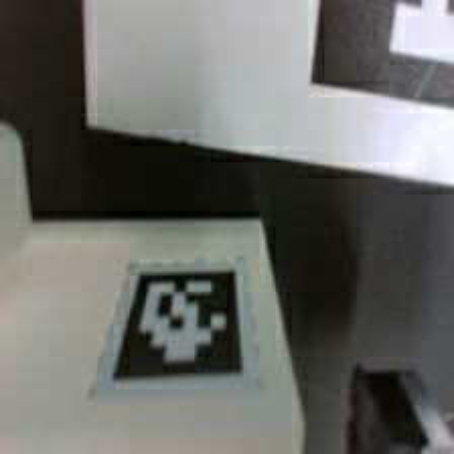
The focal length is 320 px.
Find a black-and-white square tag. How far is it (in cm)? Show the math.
Pixel: (179, 325)
Endpoints: (113, 330), (250, 322)
Apparent size = sqrt((250 - 113)^2 + (330 - 322)^2) = 137 px
True size ≈ 2.4 cm
Distance = focal length * true size / apparent size = 320 * 2.4 / 137 = 5.6 cm
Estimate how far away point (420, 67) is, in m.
0.079
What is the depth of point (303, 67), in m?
0.078
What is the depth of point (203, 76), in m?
0.077
